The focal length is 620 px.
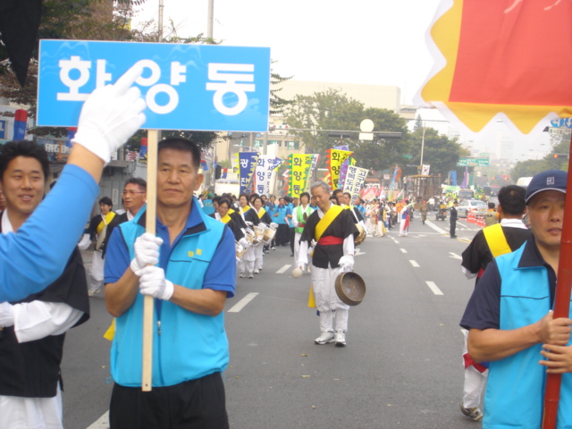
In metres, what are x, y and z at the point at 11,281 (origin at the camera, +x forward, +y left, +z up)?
(1.56, 0.69, -0.17)

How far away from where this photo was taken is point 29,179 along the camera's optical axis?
2.85 metres

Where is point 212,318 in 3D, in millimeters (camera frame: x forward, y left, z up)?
(2826, 334, -471)

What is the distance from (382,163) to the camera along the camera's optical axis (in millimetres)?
60531

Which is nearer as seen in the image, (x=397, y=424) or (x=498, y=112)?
(x=498, y=112)

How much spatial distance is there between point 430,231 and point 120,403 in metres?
38.6

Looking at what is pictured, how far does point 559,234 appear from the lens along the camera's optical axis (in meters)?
2.53

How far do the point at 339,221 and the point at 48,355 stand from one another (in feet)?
17.6

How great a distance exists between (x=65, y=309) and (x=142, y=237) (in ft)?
1.55

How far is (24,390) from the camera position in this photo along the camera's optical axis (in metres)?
2.66

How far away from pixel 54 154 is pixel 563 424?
18.4 metres

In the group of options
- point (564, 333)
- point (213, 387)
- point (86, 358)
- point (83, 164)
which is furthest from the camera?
point (86, 358)

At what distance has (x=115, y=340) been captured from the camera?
2.83 metres

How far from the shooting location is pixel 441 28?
7.61 ft

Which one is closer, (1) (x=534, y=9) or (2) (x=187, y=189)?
(1) (x=534, y=9)

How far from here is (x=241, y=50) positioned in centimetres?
292

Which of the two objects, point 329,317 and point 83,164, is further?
point 329,317

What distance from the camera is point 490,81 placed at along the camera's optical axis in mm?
2338

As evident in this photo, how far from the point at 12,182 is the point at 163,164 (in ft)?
2.23

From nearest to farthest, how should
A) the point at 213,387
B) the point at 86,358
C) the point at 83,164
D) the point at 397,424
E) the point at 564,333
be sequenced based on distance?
the point at 83,164 → the point at 564,333 → the point at 213,387 → the point at 397,424 → the point at 86,358

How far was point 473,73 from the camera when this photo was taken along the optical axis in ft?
7.68

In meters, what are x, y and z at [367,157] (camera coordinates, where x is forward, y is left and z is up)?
(59.41, -7.78, 5.40)

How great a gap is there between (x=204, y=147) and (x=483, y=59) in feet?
60.4
